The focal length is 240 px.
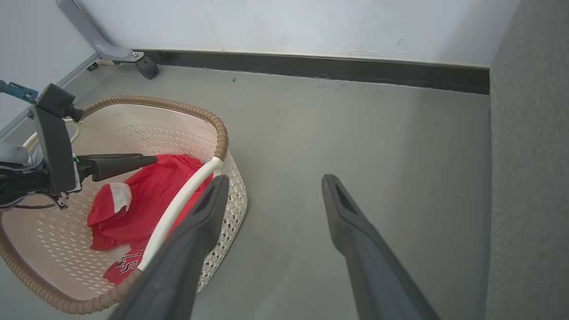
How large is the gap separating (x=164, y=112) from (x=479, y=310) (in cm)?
43.9

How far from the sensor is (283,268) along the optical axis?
0.29 m

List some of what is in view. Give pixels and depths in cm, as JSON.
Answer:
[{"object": "basket", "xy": [182, 110], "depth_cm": 30.2}, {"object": "grey fabric seat", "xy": [539, 176], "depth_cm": 12.8}, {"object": "grey wheeled frame leg", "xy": [96, 42], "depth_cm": 69.6}]

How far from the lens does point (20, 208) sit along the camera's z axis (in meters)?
0.29

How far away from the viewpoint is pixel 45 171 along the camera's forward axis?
0.758 ft

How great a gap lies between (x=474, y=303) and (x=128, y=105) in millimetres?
504

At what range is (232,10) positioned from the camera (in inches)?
18.85

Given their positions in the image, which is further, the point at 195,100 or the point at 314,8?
the point at 195,100

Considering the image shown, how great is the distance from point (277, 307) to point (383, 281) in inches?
10.16

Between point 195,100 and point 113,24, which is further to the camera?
point 113,24

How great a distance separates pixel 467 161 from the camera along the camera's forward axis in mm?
317

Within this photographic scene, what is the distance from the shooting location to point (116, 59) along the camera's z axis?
68.6cm

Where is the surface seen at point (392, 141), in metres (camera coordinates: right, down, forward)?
(0.167, -0.028, 0.367)

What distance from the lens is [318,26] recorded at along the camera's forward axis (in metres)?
0.43

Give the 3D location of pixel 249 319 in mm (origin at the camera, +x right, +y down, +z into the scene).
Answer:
(-42, 193, 270)

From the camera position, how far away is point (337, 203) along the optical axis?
9.1 centimetres

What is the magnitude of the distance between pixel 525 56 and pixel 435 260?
0.699ft

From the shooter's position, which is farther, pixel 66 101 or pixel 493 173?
pixel 66 101
